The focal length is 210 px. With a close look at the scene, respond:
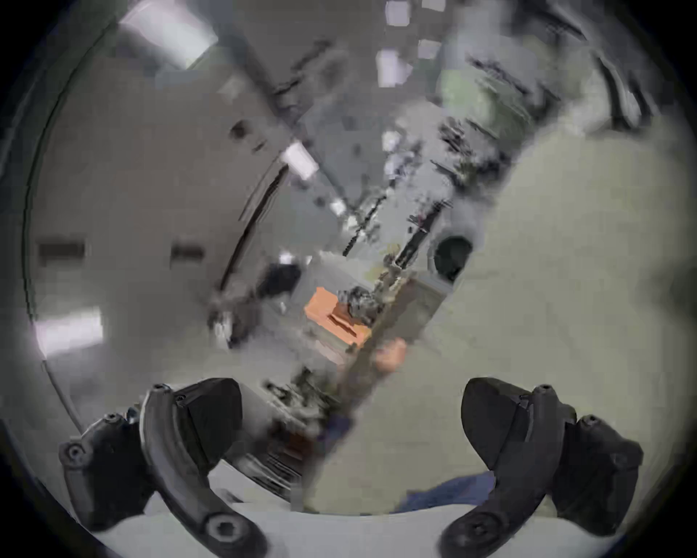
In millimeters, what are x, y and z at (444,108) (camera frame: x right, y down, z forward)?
(3173, -5654, 4799)

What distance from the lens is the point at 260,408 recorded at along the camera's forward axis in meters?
4.207

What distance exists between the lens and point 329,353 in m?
6.182

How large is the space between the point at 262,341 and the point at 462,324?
658.8 cm

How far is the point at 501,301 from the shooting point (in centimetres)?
43.5

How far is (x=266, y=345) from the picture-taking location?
6.019m

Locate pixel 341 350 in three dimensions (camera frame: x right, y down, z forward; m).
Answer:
(-0.258, 2.351, 6.647)

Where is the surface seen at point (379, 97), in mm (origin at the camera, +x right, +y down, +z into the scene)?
(1024, -5984, 5043)

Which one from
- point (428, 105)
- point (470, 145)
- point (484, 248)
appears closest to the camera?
point (484, 248)

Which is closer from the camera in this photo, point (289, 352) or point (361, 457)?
point (361, 457)

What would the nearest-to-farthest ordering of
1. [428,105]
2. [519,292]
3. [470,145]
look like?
[519,292]
[470,145]
[428,105]

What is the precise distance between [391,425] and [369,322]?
35.99 inches

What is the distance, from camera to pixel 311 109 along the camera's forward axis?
108.49 inches

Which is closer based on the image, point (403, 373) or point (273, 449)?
point (403, 373)

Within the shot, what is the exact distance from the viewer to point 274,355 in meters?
5.840

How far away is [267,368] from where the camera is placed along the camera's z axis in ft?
17.139

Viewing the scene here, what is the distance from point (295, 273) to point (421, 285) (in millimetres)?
5498

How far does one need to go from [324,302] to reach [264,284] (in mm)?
2153

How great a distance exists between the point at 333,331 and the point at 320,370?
4.563ft

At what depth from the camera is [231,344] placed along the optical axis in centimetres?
526.5

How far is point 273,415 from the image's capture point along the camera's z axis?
4.137 meters

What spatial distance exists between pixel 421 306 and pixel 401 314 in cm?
23.4

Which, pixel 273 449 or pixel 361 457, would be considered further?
pixel 273 449
